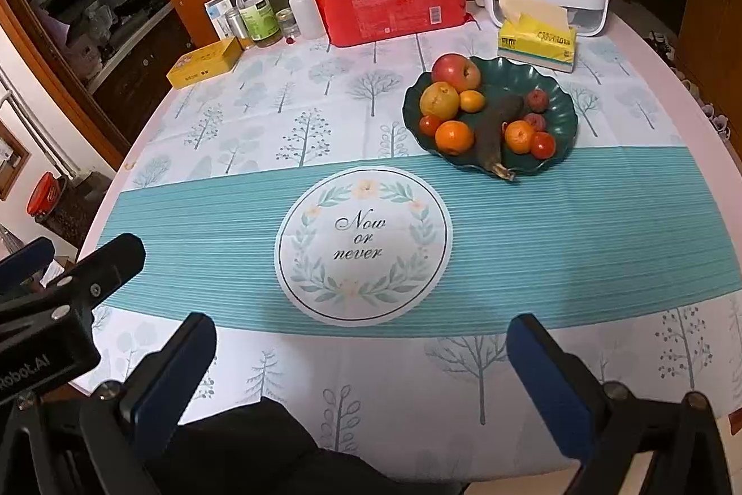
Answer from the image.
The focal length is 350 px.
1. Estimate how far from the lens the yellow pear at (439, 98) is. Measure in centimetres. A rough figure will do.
about 42 cm
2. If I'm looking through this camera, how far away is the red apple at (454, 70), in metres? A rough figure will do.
about 0.43 m
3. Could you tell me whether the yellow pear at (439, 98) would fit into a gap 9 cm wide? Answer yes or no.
yes
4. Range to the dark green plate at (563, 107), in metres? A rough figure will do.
about 0.40 m
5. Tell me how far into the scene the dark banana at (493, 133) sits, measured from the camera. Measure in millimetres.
about 383 mm
